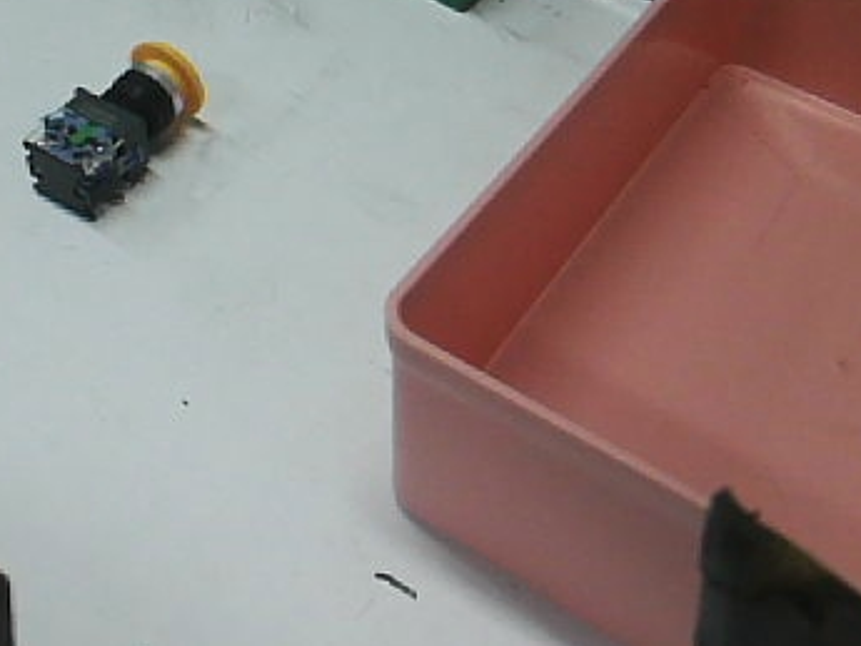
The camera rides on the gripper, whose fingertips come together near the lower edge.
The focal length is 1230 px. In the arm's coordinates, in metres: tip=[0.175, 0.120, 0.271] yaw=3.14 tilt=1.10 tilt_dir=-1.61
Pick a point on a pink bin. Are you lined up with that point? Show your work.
Pink bin: at (804, 265)
Where the gripper would land if lowered vertically: below the image
Gap right in the image ≈ 0.208 m
Gap up in the image ≈ 0.292 m
Image right, in the arm's axes = (cos(yaw), sin(yaw)) = (cos(3.14), sin(3.14)) = (-1.000, 0.002)
Image up, in the arm's axes = (-sin(yaw), cos(yaw)) = (-0.002, -1.000)
Move = gap right × image right + gap up × image up = 0.208 × (-1.000, 0.002) + 0.292 × (-0.002, -1.000) = (-0.209, -0.292) m
Target = tip + move = (0.175, 0.120) + (-0.209, -0.292) = (-0.034, -0.172) m
Distance to move = √((-0.209)² + (-0.292)²) = 0.359 m
Lined up (within 0.02 m)? 0.359 ≥ 0.02, so no
